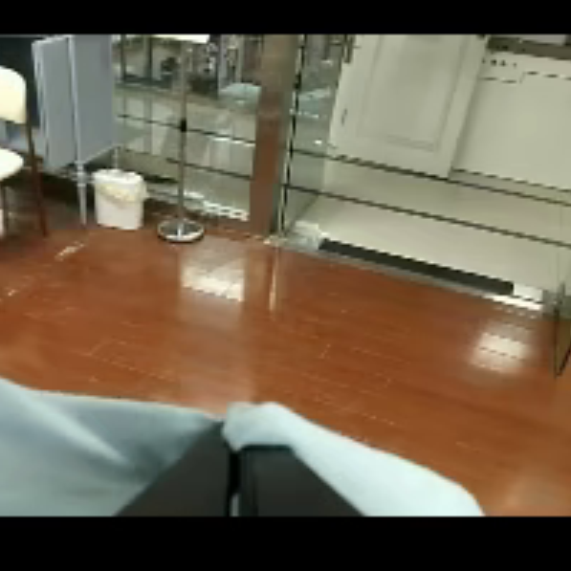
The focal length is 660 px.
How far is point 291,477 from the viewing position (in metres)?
0.152

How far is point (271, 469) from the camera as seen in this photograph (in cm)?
15.7

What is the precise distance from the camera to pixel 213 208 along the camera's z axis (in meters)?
4.144

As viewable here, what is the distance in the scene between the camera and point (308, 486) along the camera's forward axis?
5.77 inches

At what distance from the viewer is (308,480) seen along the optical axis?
5.78 inches

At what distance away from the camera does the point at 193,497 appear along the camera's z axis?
0.445 ft

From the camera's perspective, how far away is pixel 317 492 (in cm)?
14.3

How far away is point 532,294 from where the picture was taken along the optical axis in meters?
3.361

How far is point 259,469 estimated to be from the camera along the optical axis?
0.158 metres
